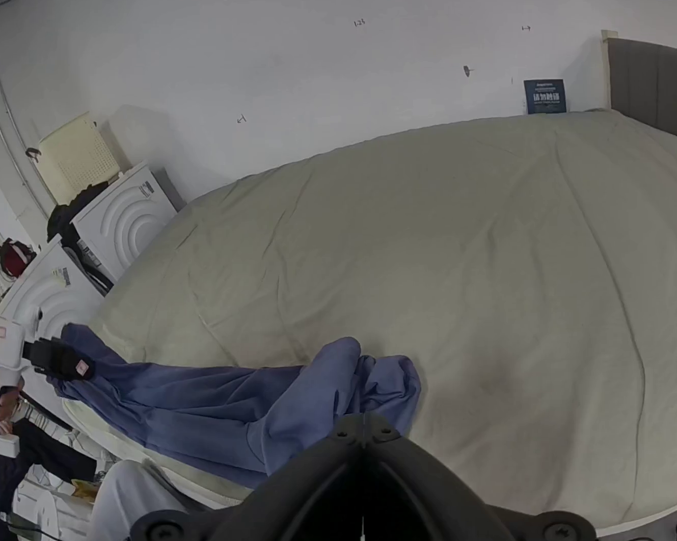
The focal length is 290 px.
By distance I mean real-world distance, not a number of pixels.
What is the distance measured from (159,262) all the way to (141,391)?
68.5 cm

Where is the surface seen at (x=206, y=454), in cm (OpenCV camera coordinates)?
(-15.0, 19.7, 25.4)

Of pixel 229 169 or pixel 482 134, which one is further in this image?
pixel 229 169

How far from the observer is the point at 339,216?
0.61m

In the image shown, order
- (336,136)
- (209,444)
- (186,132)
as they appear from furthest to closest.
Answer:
(186,132) > (336,136) > (209,444)

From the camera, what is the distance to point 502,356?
0.848ft

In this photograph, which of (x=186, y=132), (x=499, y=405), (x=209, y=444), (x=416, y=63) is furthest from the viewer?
(x=186, y=132)

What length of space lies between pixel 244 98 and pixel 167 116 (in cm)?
49.8

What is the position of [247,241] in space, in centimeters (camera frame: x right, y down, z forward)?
(-22.3, -7.3, 69.0)

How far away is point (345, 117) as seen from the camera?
110.7 centimetres

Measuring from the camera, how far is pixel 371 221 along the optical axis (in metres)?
0.55

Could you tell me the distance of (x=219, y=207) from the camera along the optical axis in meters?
1.03

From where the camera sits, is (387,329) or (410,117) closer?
(387,329)

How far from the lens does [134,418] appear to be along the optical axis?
30.2 cm

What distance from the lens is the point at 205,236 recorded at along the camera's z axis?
0.85m

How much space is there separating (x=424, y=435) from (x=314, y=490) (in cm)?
21.3

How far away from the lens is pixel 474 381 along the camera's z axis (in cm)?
25.2

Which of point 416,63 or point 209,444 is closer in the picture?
point 209,444

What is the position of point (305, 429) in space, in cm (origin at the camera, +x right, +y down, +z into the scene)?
(-3.2, 14.1, 23.2)

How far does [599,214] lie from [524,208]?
0.13m

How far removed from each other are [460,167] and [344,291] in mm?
418

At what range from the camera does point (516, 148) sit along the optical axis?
0.59 metres

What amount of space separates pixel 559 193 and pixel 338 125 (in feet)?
3.12
